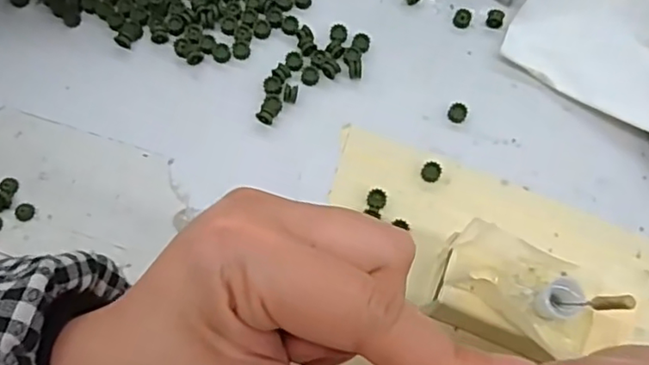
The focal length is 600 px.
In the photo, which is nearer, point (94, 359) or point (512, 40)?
point (94, 359)

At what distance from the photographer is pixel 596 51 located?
289mm

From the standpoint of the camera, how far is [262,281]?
14.2cm

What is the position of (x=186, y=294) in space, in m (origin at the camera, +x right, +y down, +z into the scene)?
(-0.034, 0.027, 0.147)

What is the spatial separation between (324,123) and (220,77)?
2.19 inches

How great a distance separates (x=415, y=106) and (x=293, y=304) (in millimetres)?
168

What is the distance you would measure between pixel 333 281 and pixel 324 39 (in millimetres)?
177

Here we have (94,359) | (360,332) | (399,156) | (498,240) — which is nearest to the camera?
(360,332)

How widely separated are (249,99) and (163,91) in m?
0.041

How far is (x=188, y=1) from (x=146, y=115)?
6.3 centimetres

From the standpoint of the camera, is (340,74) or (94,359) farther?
(340,74)

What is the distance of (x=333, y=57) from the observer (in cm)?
29.1

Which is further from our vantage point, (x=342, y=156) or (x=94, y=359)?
(x=342, y=156)

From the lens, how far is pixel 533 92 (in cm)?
29.2

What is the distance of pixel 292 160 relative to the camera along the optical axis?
0.912 ft

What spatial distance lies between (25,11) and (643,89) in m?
0.303

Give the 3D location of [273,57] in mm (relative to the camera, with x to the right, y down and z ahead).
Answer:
(-25, -61, 293)

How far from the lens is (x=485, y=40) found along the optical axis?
0.301m

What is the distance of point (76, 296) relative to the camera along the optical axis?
0.188 m

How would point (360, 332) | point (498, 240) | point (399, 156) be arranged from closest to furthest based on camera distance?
point (360, 332) → point (498, 240) → point (399, 156)

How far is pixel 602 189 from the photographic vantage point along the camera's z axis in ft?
0.902

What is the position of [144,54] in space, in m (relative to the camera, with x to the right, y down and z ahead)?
(-0.088, -0.062, 0.293)

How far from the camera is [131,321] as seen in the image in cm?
15.8
